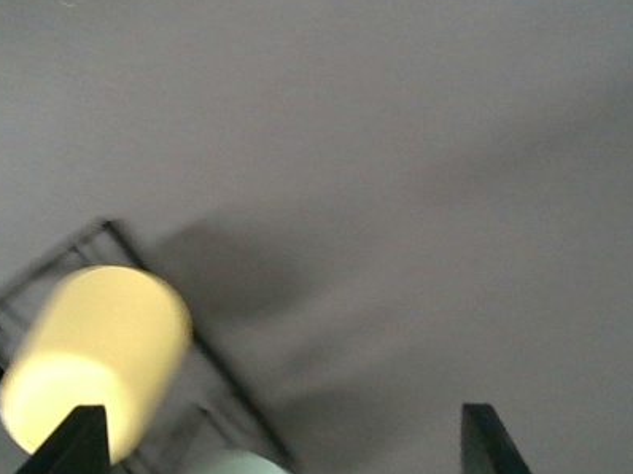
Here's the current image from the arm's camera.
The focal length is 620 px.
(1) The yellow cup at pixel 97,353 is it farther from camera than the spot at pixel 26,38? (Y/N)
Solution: N.
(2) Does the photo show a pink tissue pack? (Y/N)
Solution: N.
